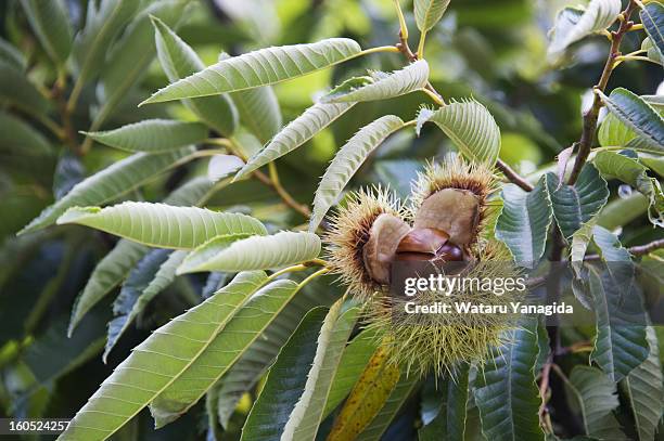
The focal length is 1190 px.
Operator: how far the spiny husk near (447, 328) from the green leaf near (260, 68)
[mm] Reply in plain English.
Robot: About 149 millimetres.
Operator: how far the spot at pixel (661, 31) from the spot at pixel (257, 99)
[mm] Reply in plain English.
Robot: About 269 millimetres.
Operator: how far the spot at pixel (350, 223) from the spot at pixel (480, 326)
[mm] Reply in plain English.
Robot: About 80 millimetres.
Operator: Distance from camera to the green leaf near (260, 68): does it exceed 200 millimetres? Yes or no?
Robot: yes
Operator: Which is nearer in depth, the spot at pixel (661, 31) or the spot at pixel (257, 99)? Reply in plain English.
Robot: The spot at pixel (661, 31) is in front.
